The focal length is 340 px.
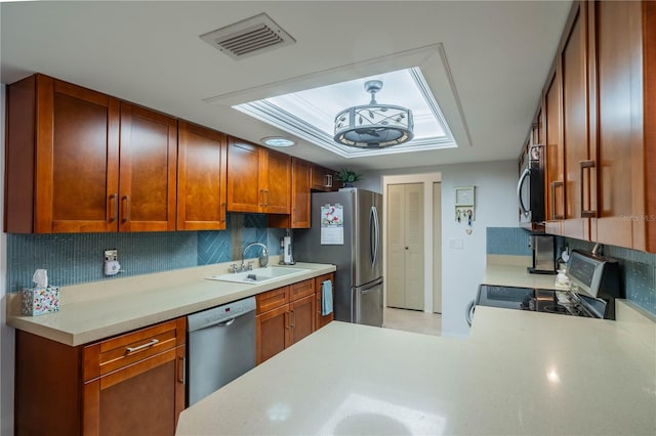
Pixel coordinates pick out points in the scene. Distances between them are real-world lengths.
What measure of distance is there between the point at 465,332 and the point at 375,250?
1.36 metres

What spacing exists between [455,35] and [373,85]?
0.99 m

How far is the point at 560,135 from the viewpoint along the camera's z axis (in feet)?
4.03

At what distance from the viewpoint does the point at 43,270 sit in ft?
5.55

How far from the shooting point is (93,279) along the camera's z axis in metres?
2.00

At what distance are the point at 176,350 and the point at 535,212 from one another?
1988mm

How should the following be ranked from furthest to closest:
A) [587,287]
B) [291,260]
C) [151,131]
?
[291,260], [151,131], [587,287]

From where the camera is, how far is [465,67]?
4.88 ft

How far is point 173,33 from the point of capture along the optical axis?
1.24 m

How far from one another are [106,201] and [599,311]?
260cm

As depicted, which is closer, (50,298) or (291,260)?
(50,298)

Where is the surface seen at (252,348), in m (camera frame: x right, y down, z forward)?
(-0.53, 0.92, 2.36)

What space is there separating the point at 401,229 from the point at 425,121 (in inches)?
96.9

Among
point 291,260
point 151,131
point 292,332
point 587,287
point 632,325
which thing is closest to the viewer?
point 632,325

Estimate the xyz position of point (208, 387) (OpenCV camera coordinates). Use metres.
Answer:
(-0.71, 1.01, 2.00)

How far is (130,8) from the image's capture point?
1.10m

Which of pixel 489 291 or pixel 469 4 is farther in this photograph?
pixel 489 291

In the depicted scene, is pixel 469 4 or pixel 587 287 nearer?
pixel 469 4

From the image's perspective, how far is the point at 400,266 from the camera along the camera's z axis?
5.15 metres

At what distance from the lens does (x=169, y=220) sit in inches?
86.2

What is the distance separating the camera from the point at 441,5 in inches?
42.3

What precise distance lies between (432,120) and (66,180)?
2.59 meters

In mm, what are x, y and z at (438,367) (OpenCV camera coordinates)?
(337, 459, 1026)
